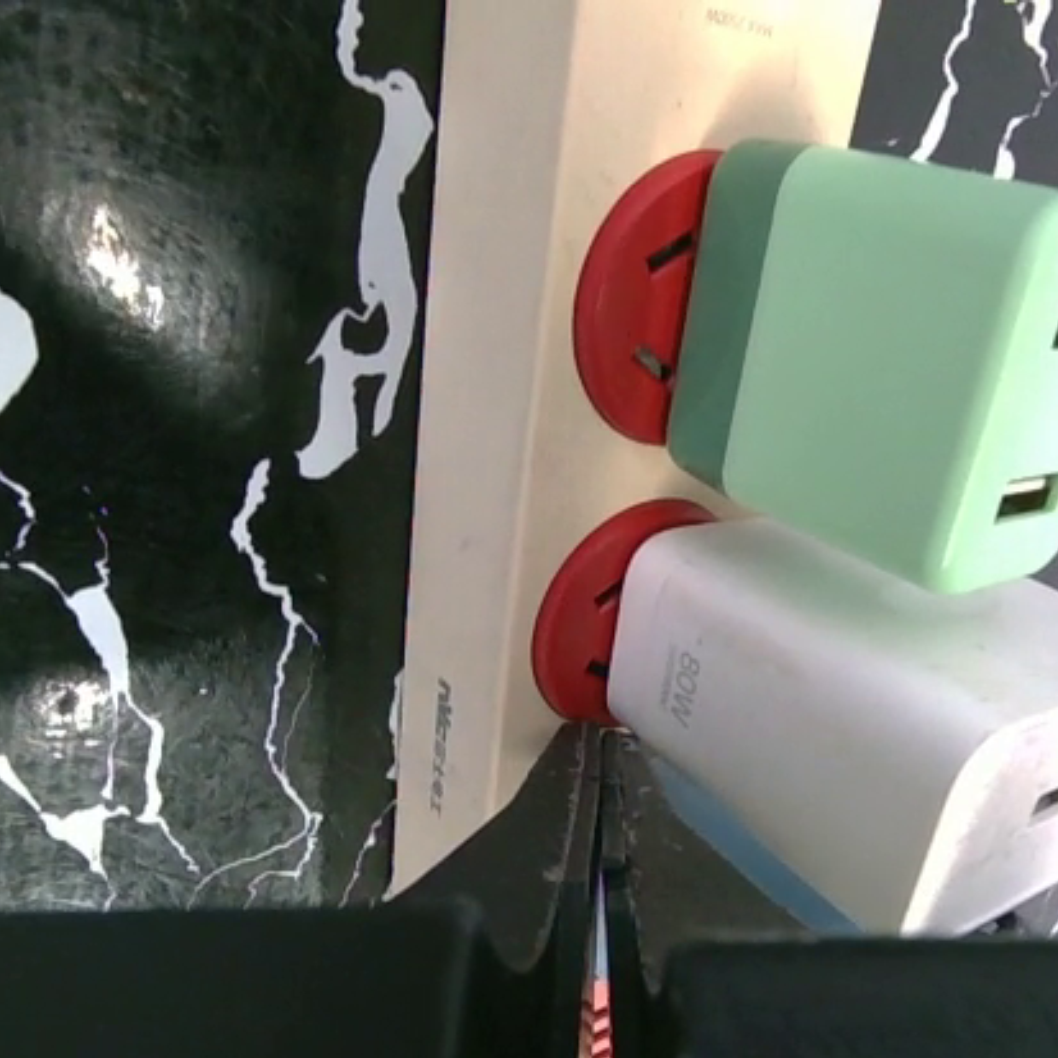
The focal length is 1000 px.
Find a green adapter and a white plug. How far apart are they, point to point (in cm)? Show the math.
Green adapter: pixel (913, 334), depth ≈ 9.9 cm
White plug: pixel (936, 754), depth ≈ 10.4 cm
Difference across the image ≈ 4.3 cm
Depth difference = 10.4 - 9.9 = 0.5 cm
Straight-line distance = sqrt(difference across the image^2 + depth difference^2) = sqrt(4.3^2 + 0.5^2) = 4.3 cm
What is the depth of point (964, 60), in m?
0.177
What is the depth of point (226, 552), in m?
0.136
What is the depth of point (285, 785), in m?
0.160
